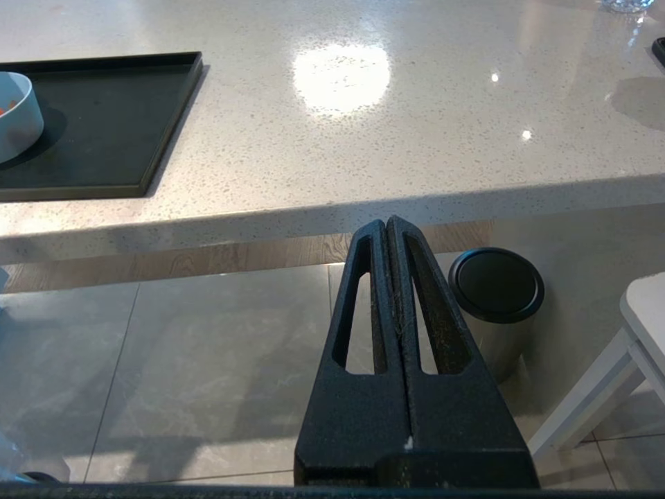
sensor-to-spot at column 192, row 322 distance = 1270 millimetres.
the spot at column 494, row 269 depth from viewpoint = 953 millimetres.
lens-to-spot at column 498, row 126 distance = 438 millimetres.
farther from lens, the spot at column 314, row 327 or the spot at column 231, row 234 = The spot at column 314, row 327.
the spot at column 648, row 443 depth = 963 millimetres.
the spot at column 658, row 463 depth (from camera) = 938 millimetres.
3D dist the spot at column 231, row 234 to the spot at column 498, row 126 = 282 millimetres.
